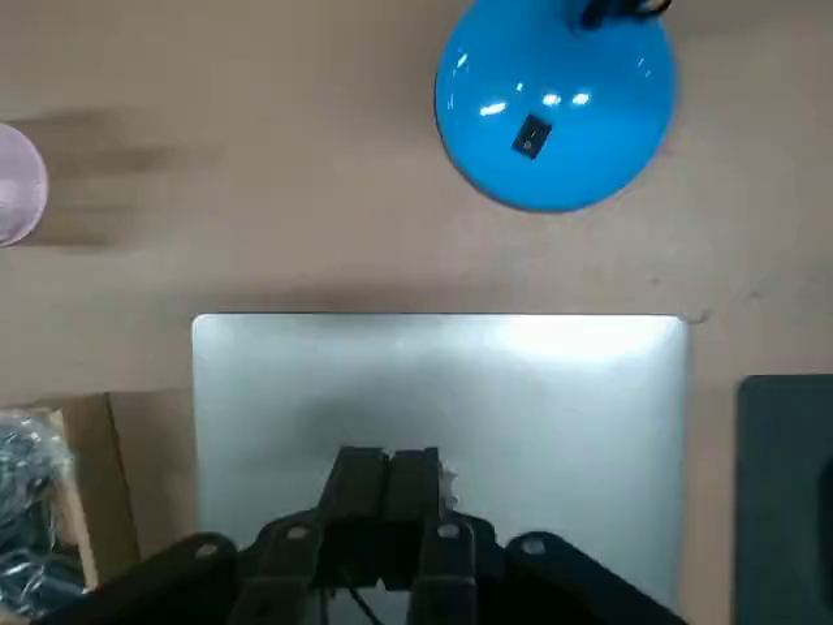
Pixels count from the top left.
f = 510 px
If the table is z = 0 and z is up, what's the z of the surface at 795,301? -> Its height is 0.0 cm.
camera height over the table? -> The camera is at 31.6 cm.
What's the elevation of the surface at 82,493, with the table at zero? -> Its height is 3.9 cm.
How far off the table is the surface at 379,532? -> It's 21.1 cm up.
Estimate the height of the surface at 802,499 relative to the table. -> Its height is 0.0 cm.
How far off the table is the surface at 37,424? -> Its height is 4.6 cm.
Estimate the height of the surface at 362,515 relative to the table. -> It's 21.1 cm up.
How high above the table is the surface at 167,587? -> Its height is 23.7 cm.
